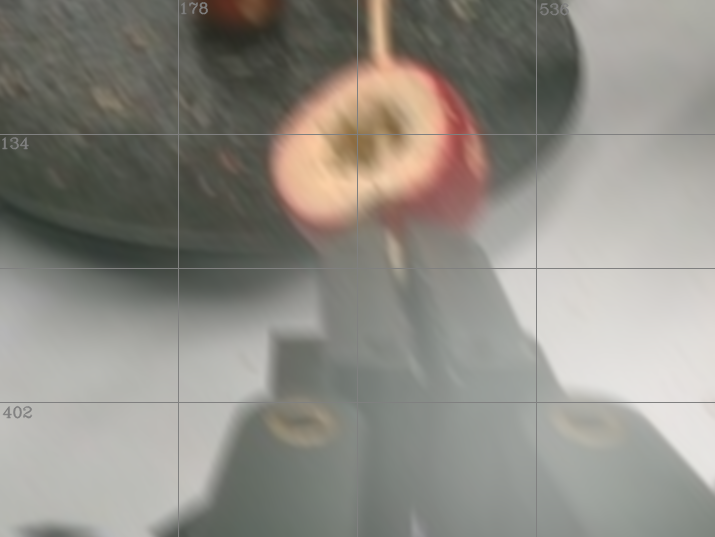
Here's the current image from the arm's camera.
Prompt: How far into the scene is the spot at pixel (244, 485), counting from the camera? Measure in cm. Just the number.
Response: 6.4

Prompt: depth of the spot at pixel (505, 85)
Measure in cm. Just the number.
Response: 24.0

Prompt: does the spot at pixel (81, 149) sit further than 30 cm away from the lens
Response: Nope.

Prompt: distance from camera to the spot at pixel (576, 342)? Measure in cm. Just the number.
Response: 19.9

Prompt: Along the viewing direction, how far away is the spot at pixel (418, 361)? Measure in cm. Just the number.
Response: 8.9

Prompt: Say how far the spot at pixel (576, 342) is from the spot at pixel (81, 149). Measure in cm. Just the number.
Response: 12.9

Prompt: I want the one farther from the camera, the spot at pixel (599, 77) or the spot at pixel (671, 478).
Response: spot at pixel (599, 77)

